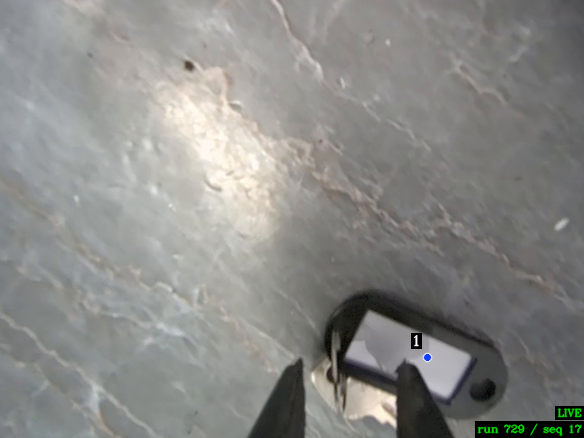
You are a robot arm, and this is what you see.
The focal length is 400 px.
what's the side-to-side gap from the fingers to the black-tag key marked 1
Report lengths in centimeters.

That's 2.1 cm to the right.

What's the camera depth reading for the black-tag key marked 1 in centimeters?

Its depth is about 10.0 cm.

